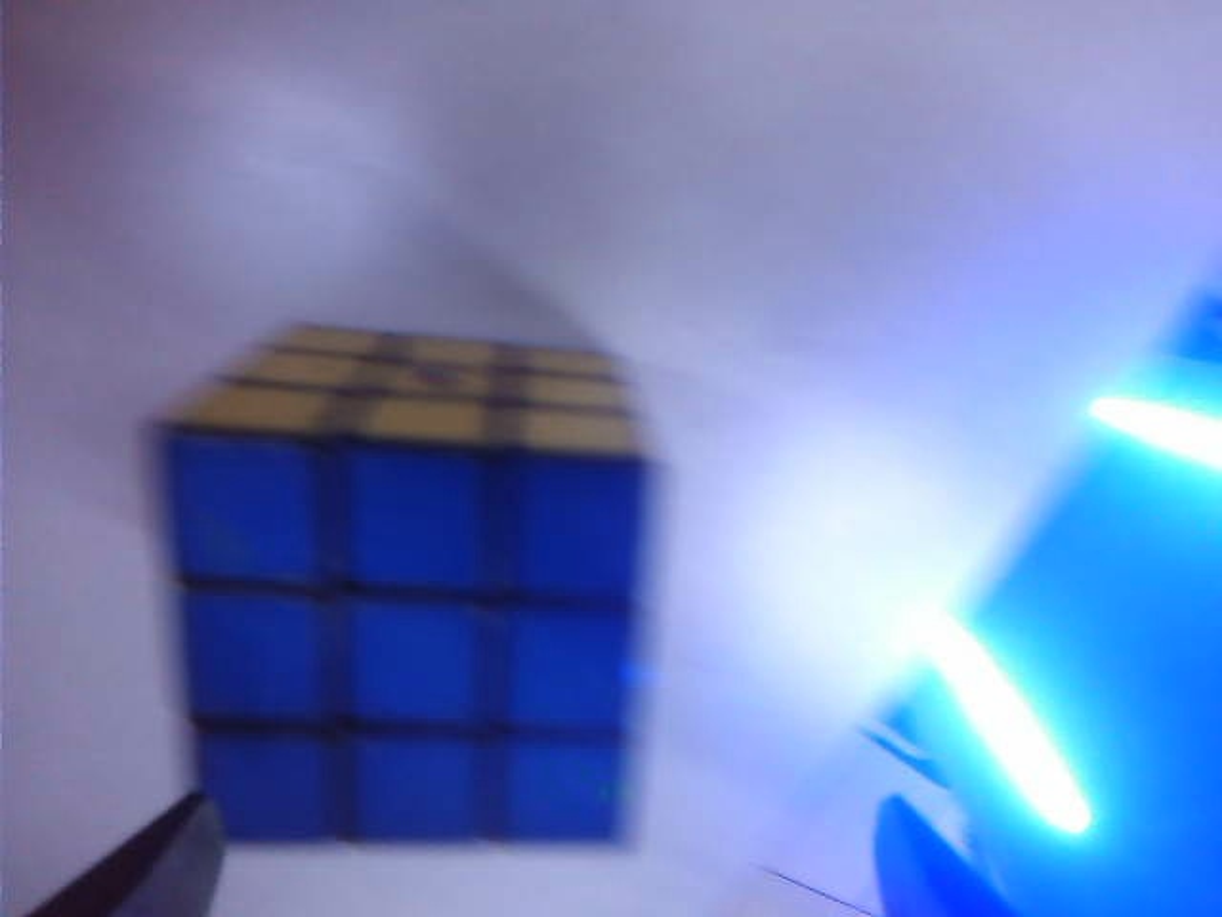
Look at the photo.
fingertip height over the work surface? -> about 7.6 cm
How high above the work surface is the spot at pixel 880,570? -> about 0.0 cm
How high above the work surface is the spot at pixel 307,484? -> about 5.6 cm
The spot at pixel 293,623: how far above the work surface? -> about 5.7 cm
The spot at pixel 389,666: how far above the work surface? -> about 5.7 cm
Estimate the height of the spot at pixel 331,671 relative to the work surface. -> about 5.7 cm
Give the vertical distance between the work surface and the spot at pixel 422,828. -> about 5.6 cm
